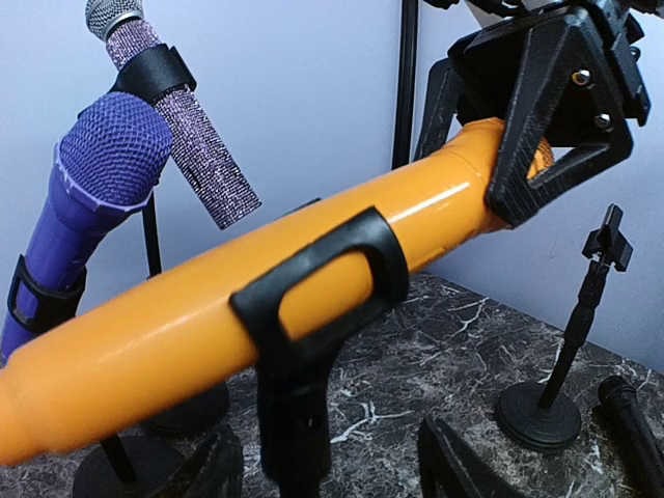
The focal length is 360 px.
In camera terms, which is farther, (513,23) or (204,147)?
(204,147)

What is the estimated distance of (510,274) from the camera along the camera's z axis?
0.66 meters

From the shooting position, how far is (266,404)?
0.325 feet

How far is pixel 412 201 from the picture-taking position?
106 millimetres

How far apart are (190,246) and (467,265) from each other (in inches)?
22.58

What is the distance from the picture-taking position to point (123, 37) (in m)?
0.21

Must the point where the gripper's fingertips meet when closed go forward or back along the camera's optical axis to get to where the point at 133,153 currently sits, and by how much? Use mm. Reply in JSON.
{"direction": "forward", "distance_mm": 23}

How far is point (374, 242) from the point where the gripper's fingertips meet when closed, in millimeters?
57

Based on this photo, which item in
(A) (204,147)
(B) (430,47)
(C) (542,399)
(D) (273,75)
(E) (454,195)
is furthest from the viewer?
(B) (430,47)

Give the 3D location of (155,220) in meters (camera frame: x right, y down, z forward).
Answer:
(-0.141, -0.025, 0.275)

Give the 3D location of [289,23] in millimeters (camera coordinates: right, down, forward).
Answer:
(-63, -427, 576)

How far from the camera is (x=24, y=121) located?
1.196 ft

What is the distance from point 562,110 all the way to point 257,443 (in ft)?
1.14

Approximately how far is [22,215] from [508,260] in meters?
0.88

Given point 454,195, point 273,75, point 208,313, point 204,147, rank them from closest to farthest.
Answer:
point 208,313
point 454,195
point 204,147
point 273,75

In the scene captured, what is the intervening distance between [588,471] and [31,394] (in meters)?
0.43

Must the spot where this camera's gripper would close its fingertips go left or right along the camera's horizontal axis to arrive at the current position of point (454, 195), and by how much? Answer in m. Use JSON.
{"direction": "right", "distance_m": 0.041}

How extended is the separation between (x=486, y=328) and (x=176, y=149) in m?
0.51

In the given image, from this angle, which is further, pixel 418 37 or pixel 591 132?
pixel 418 37

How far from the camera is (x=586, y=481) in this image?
23.0 centimetres

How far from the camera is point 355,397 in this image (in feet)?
1.23

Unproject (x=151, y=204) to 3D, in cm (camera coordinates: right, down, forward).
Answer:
(-14.0, -3.7, 26.7)

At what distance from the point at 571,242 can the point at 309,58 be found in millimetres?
607

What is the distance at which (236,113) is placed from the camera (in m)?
0.57

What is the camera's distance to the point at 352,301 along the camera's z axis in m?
0.10

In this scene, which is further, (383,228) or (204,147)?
(204,147)

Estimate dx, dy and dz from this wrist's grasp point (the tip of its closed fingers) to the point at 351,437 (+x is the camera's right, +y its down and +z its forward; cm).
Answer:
(2.5, 13.1, 22.7)
